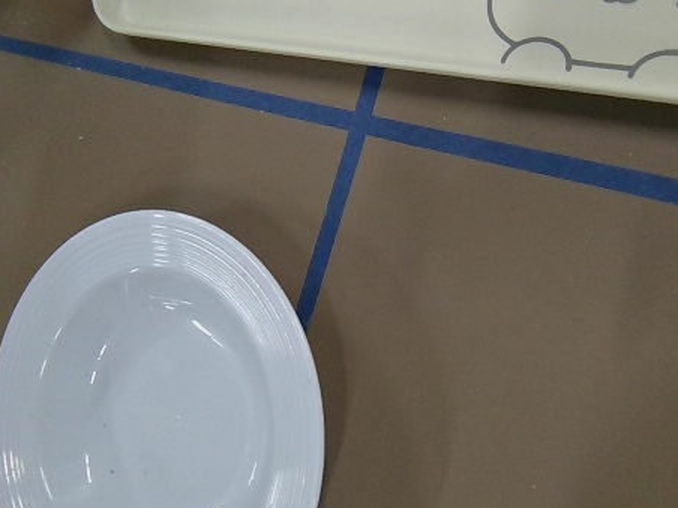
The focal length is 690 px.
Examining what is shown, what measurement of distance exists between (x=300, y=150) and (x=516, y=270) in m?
0.131

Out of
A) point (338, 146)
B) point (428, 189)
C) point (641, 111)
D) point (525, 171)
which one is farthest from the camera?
point (338, 146)

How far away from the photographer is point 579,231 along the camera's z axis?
0.289 m

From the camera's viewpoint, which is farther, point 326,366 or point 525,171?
point 326,366

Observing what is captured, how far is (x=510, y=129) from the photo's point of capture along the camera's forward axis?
12.13 inches

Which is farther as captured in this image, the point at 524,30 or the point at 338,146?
the point at 338,146

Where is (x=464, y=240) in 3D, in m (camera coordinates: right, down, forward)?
(0.057, -0.006, 0.314)

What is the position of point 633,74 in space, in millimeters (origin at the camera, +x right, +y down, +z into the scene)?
(122, -75, 282)

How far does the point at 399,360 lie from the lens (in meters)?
0.324

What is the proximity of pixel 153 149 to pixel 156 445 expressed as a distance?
169mm

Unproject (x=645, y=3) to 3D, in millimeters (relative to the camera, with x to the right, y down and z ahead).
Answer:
(127, -104, 283)

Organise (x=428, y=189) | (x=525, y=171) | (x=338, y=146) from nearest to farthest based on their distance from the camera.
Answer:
(x=525, y=171) → (x=428, y=189) → (x=338, y=146)

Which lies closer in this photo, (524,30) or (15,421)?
(524,30)

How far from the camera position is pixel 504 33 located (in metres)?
0.312

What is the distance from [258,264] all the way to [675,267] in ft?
0.591

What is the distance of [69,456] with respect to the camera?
391mm

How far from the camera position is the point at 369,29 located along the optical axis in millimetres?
346

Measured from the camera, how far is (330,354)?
342 mm

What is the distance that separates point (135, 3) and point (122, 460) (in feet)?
0.876

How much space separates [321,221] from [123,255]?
0.355 ft

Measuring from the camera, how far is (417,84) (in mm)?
333

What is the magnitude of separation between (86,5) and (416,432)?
1.109 feet

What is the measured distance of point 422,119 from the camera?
330 millimetres
